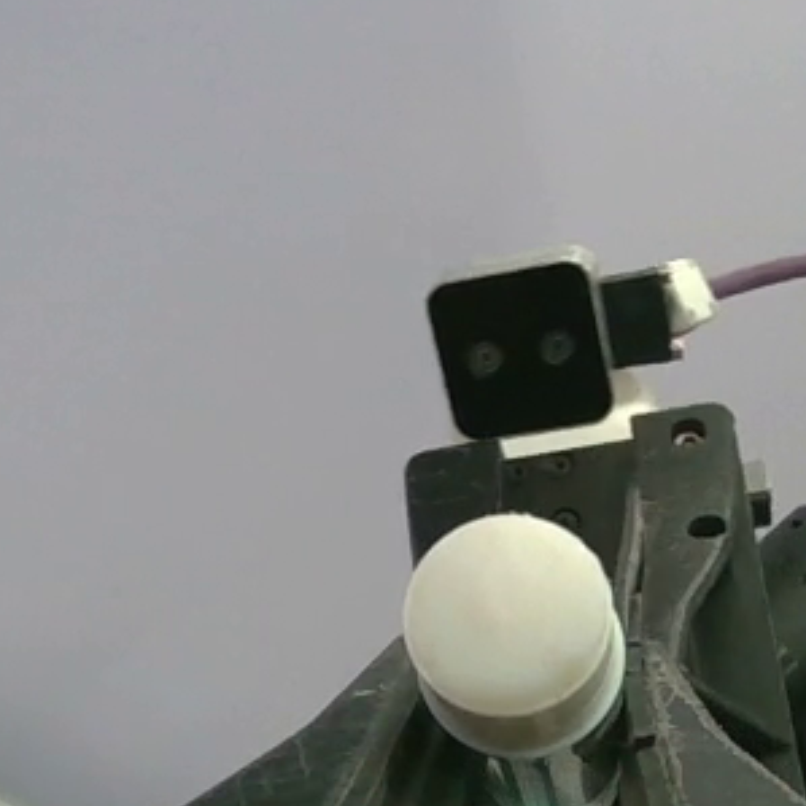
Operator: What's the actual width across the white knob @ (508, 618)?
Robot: About 1.8cm across.
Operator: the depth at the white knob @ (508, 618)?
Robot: About 9.7cm from the camera.
